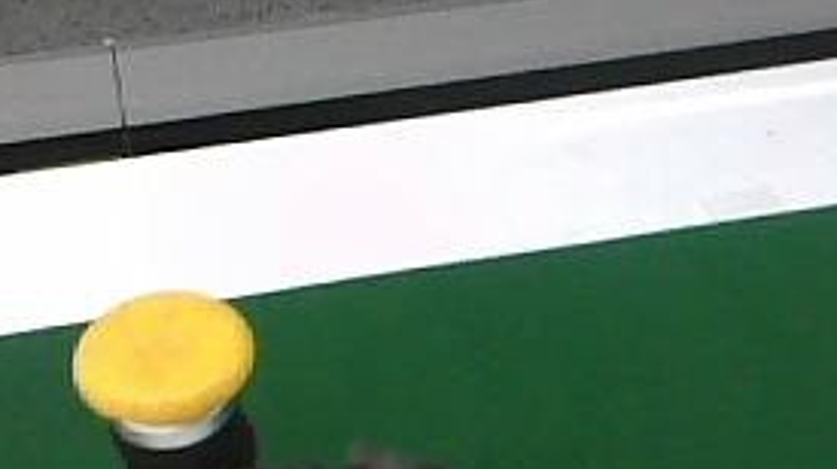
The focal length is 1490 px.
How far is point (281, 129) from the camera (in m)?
0.621
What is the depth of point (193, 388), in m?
0.304
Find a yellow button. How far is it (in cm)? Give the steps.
Pixel: (162, 357)
Edges: (74, 359), (254, 359)
Size in the image = 254 − 74 = 180 px
Physical size ≈ 3.8 cm
Depth = focal length × physical size ÷ size in the image = 1490 × 3.8 ÷ 180 = 31.5 cm
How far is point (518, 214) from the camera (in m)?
0.560
